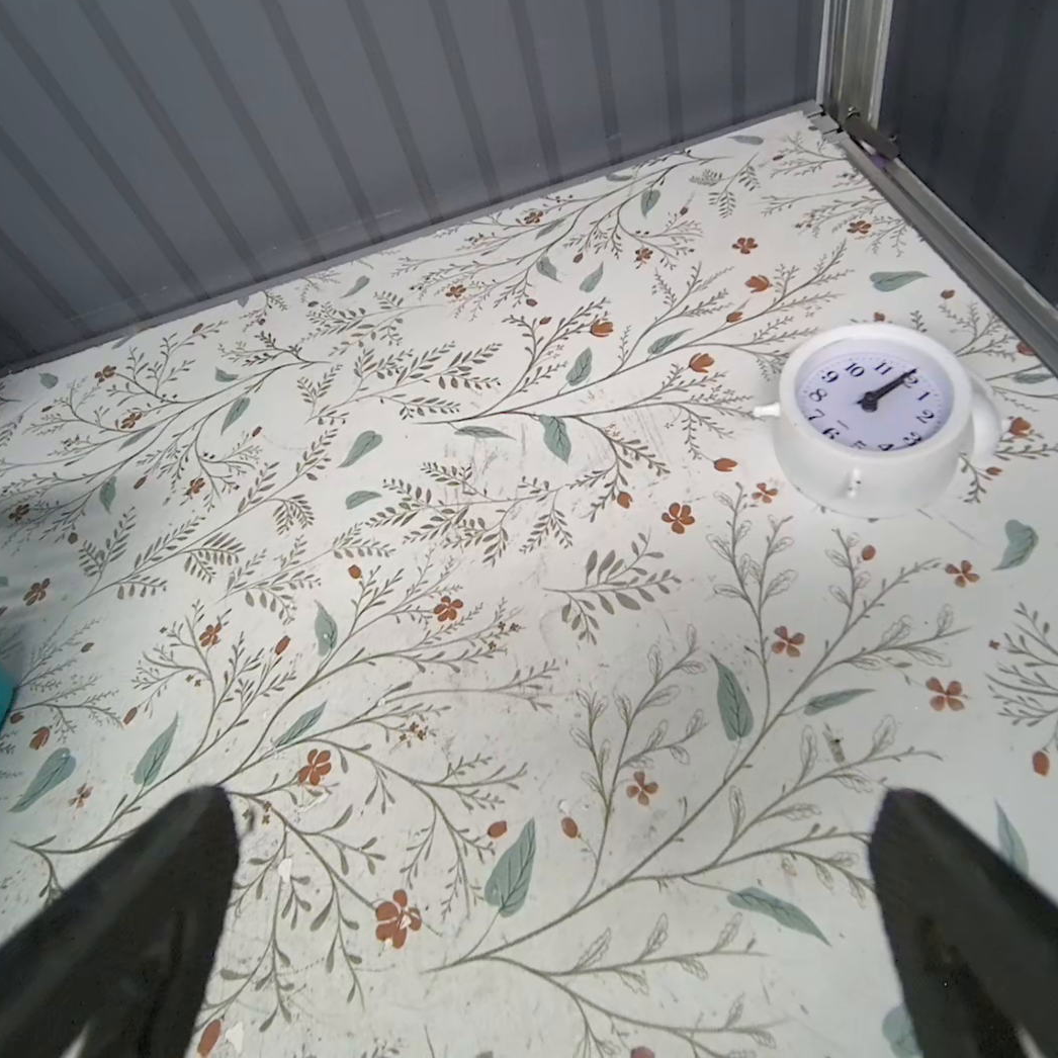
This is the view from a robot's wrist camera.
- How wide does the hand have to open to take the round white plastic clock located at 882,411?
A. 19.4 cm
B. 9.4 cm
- B
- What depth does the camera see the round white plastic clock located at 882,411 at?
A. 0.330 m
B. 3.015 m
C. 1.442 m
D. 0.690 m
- A
